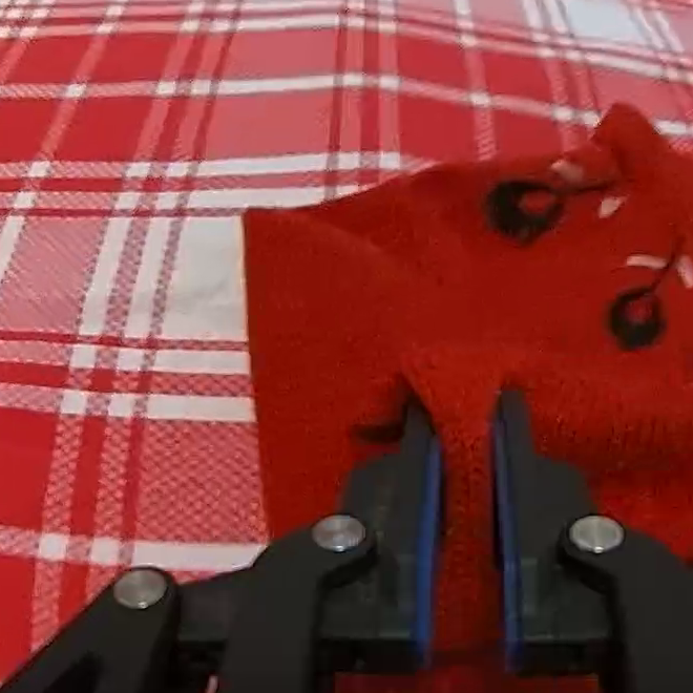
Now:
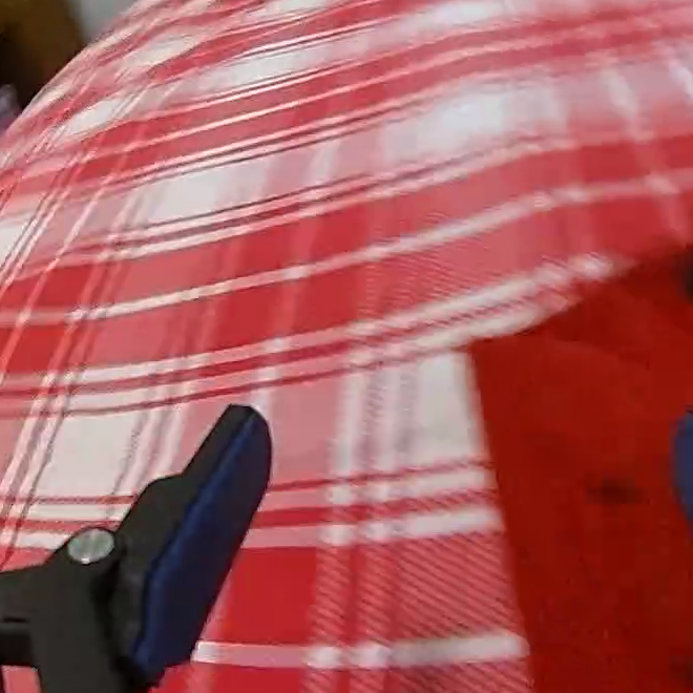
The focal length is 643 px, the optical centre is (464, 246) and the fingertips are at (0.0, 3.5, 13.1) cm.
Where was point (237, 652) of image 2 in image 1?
out of view
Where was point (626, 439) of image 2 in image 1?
[398, 358]
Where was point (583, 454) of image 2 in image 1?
[350, 363]
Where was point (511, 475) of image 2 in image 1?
[269, 369]
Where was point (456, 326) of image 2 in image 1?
[235, 188]
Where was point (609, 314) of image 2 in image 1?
[400, 217]
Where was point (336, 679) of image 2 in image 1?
[66, 576]
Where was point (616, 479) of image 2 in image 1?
[382, 399]
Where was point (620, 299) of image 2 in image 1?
[414, 204]
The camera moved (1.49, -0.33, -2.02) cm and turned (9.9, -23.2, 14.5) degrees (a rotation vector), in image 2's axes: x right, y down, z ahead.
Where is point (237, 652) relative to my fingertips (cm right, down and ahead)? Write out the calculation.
Match in image 1: out of view, so can't triangulate
Depth by eye ≈ 15.7 cm
Right of the camera ≈ -6.8 cm
Down from the camera ≈ 12.3 cm
Offset = (right, down, depth) - fingertips = (-6.8, 12.3, 15.7) - (0.0, 3.5, 13.1) = (-6.8, 8.8, 2.6) cm
Between the fingers? no
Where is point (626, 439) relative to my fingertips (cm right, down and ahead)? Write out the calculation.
Match in image 1: (398, 358)
Lens distortion: too large to triangulate
Depth by eye ≈ 17.5 cm
Right of the camera ≈ 4.7 cm
Down from the camera ≈ 5.6 cm
Offset = (right, down, depth) - fingertips = (4.7, 5.6, 17.5) - (0.0, 3.5, 13.1) = (4.7, 2.1, 4.4) cm
Between the fingers? no
